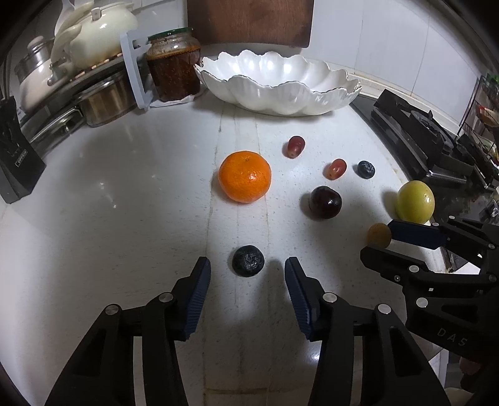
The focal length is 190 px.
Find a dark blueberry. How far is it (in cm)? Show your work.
Pixel: (248, 259)
Edge pixels: (235, 273), (259, 249)
Apparent size = sqrt((259 - 235)^2 + (273 - 249)^2) = 34 px
True size ≈ 2.3 cm
Distance from the camera = focal length * true size / apparent size = 190 * 2.3 / 34 = 12.9 cm
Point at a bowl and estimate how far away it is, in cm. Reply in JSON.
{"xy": [271, 75], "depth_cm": 34.9}
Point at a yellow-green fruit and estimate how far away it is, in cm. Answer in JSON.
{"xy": [411, 195], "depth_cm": 13.5}
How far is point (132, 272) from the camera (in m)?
0.131
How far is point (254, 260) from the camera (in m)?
0.128
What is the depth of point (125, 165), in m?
0.205
